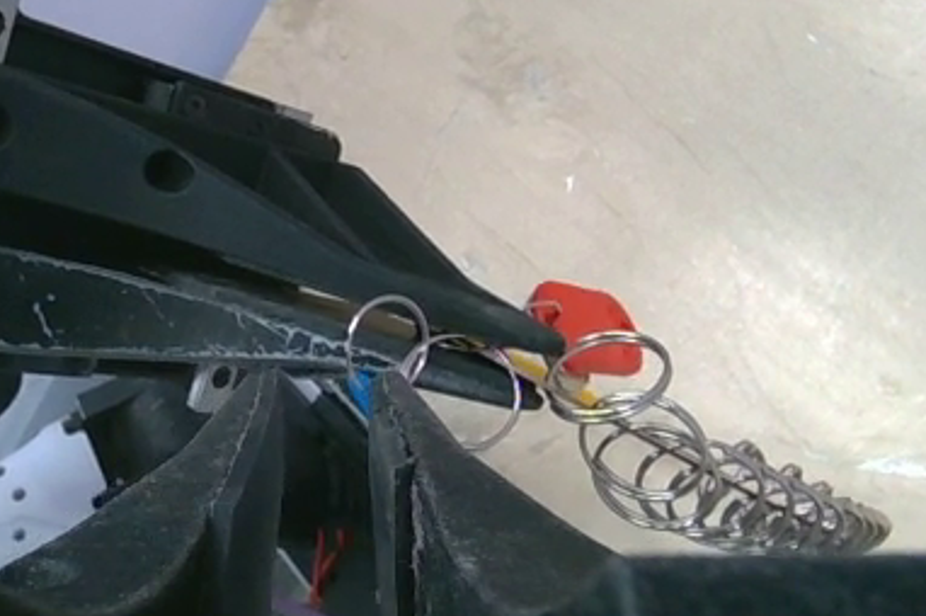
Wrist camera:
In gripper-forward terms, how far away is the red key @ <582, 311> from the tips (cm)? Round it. 4 cm forward.
